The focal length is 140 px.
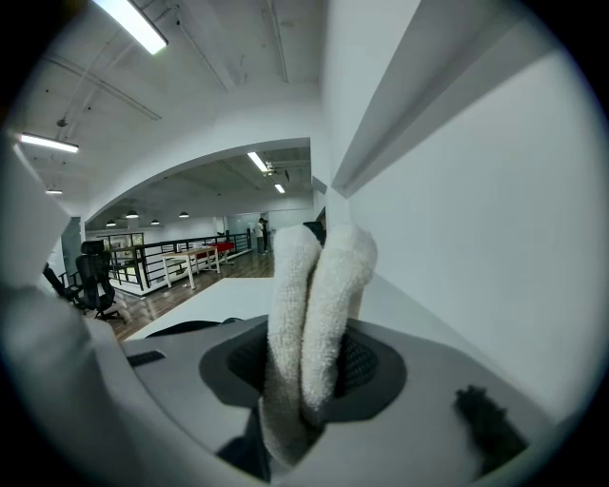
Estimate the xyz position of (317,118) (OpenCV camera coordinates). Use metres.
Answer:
(0.125, -1.580, 1.405)

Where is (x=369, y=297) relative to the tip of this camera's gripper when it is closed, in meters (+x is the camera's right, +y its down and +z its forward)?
(0.265, 0.152, 0.440)

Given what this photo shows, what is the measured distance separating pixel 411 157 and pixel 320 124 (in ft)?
5.033

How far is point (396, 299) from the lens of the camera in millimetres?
501

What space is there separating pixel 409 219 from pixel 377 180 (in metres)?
0.354

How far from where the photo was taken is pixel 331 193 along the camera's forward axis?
1436 millimetres

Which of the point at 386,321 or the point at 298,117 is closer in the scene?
the point at 386,321

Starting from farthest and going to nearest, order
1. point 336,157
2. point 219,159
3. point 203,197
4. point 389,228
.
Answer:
point 203,197 > point 219,159 > point 336,157 > point 389,228

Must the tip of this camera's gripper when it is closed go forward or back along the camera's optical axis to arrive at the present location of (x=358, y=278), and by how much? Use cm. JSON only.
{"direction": "back", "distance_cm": 3.3}

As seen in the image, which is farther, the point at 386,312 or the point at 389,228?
the point at 389,228

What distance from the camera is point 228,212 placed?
5.012 m

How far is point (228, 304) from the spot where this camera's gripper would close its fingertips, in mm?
568

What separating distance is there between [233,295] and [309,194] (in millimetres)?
5318

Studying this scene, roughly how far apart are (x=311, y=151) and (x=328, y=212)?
72.0 cm

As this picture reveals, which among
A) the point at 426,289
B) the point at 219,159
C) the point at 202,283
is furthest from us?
the point at 202,283

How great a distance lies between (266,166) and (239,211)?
7.716 feet

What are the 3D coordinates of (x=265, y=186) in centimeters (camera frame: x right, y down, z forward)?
(-164.6, -237.1, 524.9)

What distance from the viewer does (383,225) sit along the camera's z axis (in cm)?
71.8

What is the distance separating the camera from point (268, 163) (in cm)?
329.6

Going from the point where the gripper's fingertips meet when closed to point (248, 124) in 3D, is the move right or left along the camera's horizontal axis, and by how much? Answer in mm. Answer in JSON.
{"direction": "left", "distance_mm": 740}

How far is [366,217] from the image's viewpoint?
94.1cm

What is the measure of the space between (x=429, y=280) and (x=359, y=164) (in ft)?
2.799

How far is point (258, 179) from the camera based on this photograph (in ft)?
16.902

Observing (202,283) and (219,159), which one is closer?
(219,159)

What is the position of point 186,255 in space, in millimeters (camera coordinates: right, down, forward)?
(-2370, 156, 2322)

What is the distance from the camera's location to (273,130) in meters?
1.439

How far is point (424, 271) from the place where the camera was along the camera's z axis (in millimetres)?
422
